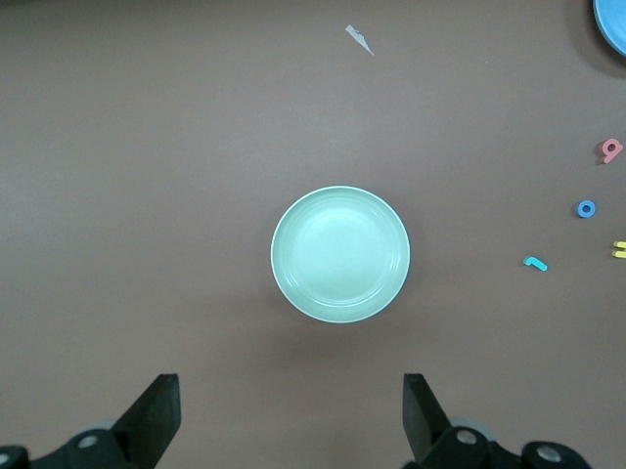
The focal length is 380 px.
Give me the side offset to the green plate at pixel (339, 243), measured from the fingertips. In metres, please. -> 0.045 m to the right, roughly.
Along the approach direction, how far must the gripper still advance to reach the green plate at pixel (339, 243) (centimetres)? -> About 39.8 cm, forward only.
